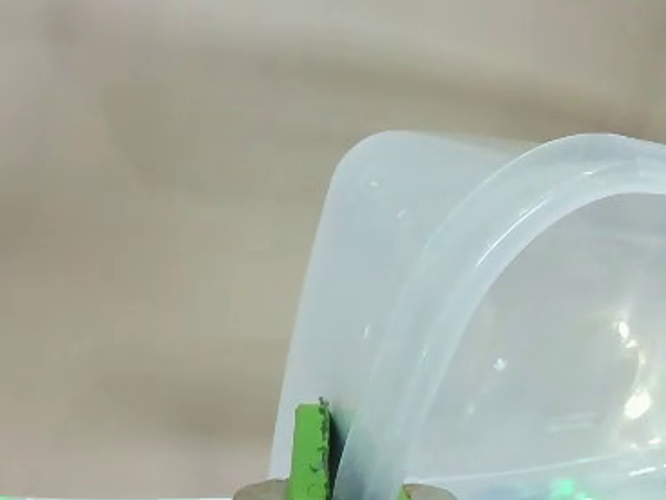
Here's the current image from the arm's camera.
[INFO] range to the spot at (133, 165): 32 cm
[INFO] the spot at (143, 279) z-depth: 34 cm
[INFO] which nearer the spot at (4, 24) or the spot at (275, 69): the spot at (4, 24)
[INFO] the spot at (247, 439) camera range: 40 cm
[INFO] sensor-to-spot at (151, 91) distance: 31 cm
